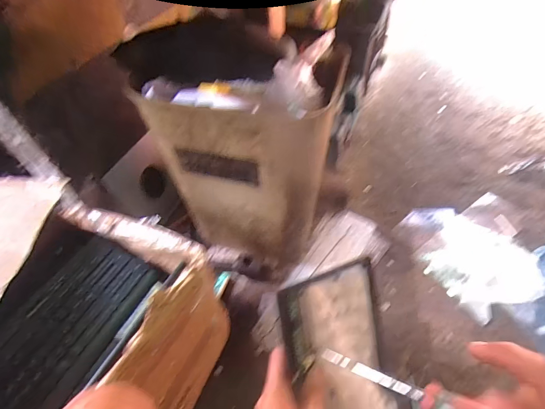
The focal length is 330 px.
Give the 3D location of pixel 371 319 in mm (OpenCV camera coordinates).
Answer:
(116, 135, 382)

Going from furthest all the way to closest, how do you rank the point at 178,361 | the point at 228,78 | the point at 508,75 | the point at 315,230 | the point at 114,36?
the point at 508,75
the point at 315,230
the point at 114,36
the point at 228,78
the point at 178,361

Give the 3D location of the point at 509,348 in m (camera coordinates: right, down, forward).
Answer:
(0.143, 0.086, 0.197)

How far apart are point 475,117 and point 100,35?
4.397 feet

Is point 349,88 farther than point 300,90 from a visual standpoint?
Yes

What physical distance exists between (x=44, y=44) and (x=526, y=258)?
1.189 meters

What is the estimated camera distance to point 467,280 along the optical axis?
33.00 inches

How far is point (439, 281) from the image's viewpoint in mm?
851

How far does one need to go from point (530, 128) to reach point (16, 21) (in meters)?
1.534

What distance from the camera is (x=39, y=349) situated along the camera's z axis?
486mm

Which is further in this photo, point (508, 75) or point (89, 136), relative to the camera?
point (508, 75)

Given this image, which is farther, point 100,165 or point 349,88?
point 349,88

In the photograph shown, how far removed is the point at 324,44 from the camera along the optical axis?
601mm

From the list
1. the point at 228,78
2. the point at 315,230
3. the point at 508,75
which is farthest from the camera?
the point at 508,75

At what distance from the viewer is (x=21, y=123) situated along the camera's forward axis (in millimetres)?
573

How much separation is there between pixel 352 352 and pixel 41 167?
0.680 meters

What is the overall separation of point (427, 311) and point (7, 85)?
976 millimetres

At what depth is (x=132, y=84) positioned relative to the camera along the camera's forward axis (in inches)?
22.09

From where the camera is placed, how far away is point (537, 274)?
831 mm

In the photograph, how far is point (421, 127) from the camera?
4.025ft

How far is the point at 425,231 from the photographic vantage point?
3.117ft

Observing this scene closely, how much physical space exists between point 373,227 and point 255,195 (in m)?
0.441

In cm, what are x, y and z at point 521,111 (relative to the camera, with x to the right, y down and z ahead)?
(94.8, -35.4, 124.6)
